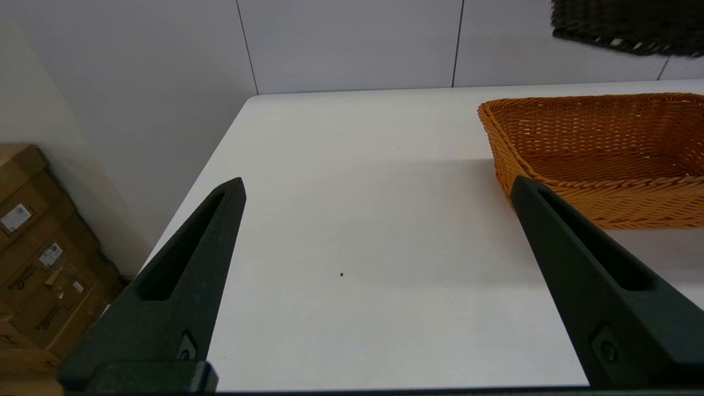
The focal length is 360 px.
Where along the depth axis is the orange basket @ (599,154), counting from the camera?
The depth is 485 mm.

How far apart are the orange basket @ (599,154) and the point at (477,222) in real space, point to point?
Approximately 224 mm.

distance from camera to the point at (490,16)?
Somewhere near 627 mm.

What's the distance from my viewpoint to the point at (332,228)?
Looks like 416 mm.

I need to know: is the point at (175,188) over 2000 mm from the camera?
No

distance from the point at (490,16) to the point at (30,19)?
About 835 mm apart.

